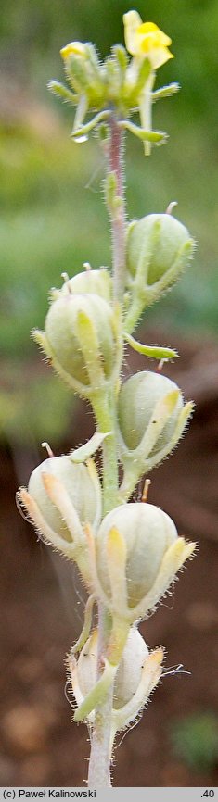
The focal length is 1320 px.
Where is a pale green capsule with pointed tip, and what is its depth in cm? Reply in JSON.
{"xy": [73, 489], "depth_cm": 8.7}
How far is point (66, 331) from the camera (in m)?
0.09
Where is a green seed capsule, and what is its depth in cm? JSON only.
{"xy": [138, 546], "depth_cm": 8.3}
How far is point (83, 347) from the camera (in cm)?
8.5
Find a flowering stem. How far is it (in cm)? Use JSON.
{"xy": [111, 457], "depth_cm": 8.7}
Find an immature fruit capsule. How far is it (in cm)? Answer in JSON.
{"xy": [135, 564], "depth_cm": 8.3}
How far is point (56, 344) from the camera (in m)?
0.09
